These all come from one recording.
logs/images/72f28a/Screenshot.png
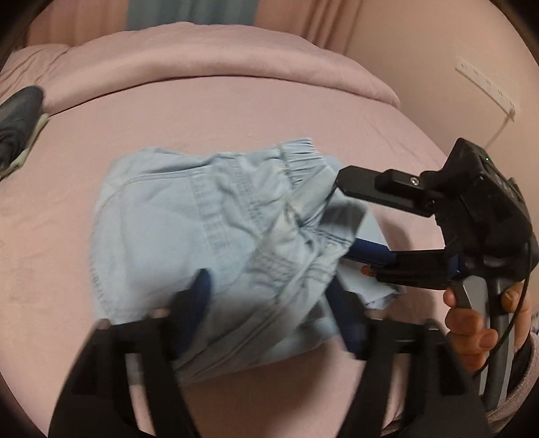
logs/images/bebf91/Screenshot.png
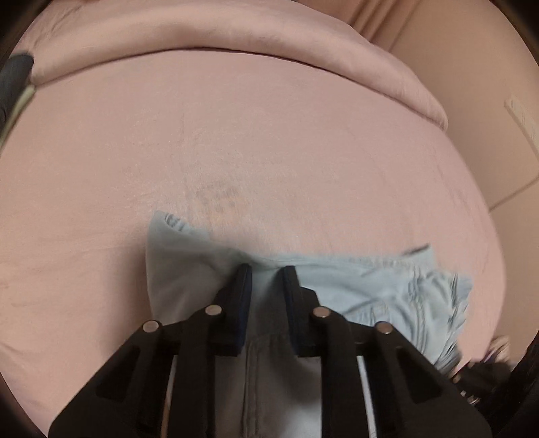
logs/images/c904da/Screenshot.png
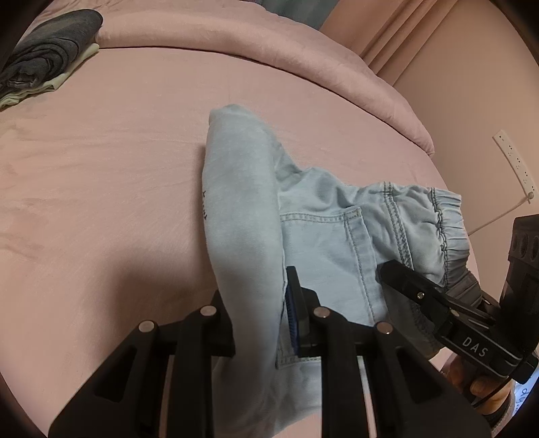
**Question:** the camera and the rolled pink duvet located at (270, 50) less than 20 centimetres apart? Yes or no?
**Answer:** No

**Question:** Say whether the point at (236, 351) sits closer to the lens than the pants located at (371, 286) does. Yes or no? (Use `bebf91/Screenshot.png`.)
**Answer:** Yes

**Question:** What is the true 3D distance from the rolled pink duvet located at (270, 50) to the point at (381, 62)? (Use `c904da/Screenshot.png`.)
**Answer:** 119.6 centimetres

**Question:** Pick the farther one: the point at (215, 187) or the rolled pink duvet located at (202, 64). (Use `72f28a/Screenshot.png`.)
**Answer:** The rolled pink duvet located at (202, 64)

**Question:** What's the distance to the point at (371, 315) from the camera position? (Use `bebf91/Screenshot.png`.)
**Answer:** 12.8 centimetres

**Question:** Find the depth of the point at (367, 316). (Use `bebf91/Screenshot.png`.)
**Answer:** 12.6 centimetres

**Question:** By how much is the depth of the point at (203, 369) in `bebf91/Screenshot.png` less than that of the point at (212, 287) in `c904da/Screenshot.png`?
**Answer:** 7.2 centimetres

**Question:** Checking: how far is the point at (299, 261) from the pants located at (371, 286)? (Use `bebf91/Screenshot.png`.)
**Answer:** 6.2 centimetres

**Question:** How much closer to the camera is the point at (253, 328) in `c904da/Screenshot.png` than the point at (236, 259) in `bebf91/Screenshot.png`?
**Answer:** 2.5 centimetres

